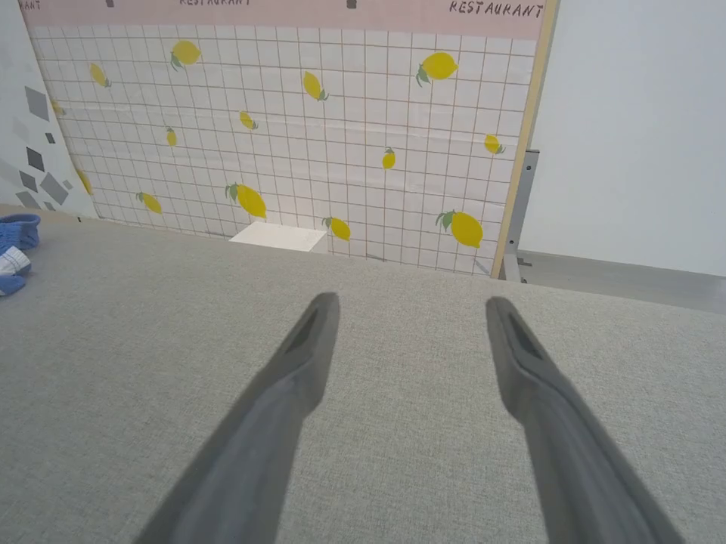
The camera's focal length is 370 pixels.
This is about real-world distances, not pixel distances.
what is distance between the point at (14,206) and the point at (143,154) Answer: Just about 65.5 centimetres.
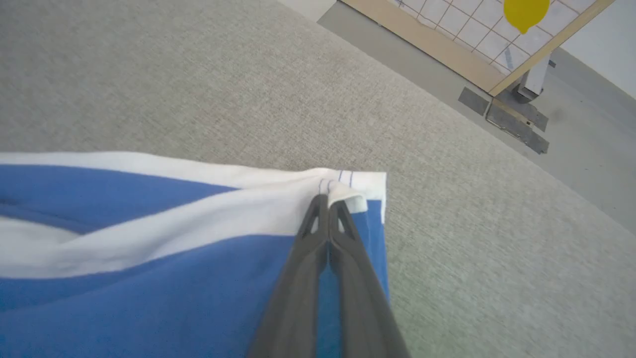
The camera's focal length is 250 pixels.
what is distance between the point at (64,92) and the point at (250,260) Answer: Just about 12.6 centimetres.
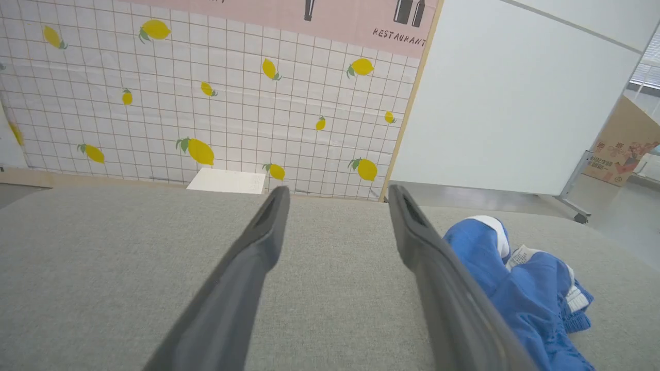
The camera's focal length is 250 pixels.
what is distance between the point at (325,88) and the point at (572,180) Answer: Just about 143.0 centimetres.
